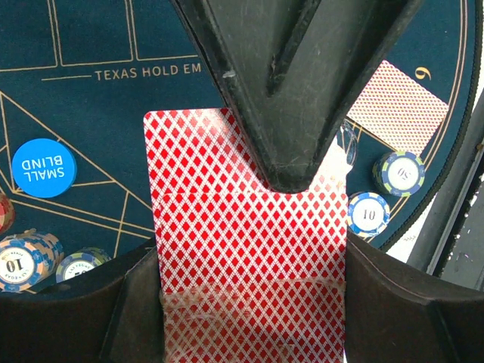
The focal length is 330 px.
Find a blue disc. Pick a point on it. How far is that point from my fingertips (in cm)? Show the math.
Where the fingertips would meet: pixel (259, 226), depth ≈ 14.9 cm
Blue disc: pixel (42, 164), depth ≈ 27.0 cm
Ahead = object depth - fingertip depth = 27.0 - 14.9 = 12.1 cm
Right of the fingertips ≈ -18.4 cm
Down from the fingertips ≈ -3.6 cm
Distance = sqrt(ahead^2 + right^2 + down^2) = sqrt(12.1^2 + (-18.4)^2 + (-3.6)^2) = 22.3 cm
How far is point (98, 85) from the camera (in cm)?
27.7
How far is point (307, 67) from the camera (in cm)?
8.6
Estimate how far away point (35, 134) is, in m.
0.274
